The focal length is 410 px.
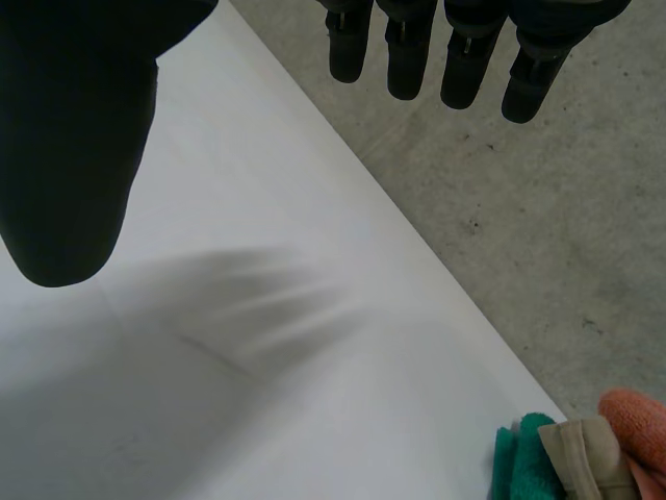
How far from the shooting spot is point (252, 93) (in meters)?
0.52

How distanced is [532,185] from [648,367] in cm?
28.1

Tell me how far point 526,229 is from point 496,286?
94mm

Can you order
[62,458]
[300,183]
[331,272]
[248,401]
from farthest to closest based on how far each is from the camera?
[300,183] → [331,272] → [248,401] → [62,458]

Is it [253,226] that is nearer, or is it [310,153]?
[253,226]

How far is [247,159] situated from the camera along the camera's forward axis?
37.0cm

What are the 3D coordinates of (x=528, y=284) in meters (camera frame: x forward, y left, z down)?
(0.594, -0.289, 0.056)

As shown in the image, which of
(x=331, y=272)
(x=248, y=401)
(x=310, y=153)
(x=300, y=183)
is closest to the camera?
(x=248, y=401)

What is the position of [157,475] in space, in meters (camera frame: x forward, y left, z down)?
(0.146, 0.062, 0.082)

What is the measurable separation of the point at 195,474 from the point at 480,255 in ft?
1.81

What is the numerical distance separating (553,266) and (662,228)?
0.436 feet

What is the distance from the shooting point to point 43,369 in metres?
0.14

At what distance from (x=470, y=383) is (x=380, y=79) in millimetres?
505

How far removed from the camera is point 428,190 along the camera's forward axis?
657 mm

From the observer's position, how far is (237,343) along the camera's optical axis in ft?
0.71

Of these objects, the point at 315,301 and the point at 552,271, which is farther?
the point at 552,271

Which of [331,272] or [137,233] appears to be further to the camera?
[331,272]

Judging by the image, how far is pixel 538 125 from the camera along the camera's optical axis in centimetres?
57.6

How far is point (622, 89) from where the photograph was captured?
0.53 meters

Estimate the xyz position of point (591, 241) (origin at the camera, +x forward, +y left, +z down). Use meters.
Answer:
(0.554, -0.357, -0.008)

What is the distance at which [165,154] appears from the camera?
0.28m

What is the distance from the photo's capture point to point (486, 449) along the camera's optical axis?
0.33m

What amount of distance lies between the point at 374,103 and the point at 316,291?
482mm
